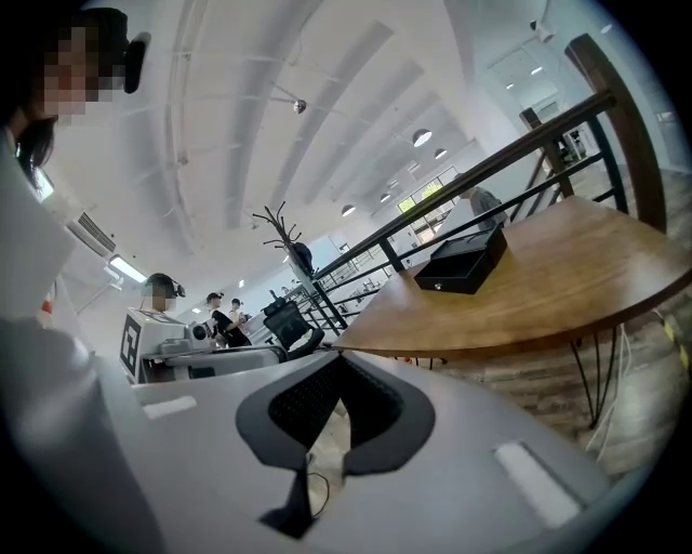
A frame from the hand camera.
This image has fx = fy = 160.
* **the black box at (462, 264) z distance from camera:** 0.51 m
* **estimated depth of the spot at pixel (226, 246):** 4.67 m
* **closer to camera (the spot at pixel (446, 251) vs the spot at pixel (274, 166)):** the spot at pixel (446, 251)
